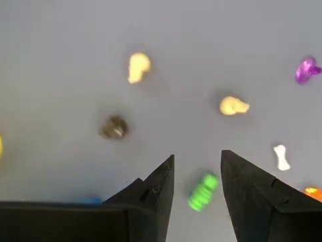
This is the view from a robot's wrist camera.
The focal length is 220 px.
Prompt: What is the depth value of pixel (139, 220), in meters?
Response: Approx. 0.040 meters

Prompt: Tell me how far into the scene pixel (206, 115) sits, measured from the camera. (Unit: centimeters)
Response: Approx. 19.6 centimeters

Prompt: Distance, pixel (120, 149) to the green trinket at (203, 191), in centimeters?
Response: Approx. 8.5 centimeters

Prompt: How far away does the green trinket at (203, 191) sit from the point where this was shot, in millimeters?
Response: Approx. 195 millimeters

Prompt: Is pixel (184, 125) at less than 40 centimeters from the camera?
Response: Yes

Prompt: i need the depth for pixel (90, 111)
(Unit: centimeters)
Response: Approx. 19.3 centimeters

